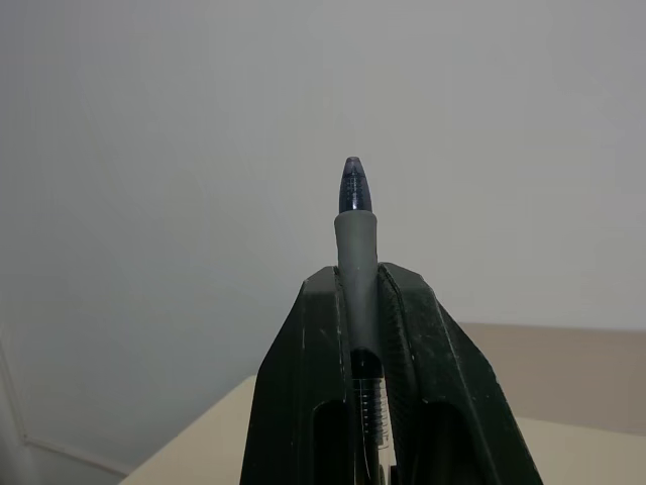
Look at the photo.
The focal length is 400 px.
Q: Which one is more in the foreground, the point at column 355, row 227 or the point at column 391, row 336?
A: the point at column 391, row 336
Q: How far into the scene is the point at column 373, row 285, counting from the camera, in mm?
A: around 89 mm
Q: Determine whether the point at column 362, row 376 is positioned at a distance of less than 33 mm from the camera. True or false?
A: false
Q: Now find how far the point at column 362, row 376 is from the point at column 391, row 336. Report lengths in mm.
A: around 14 mm
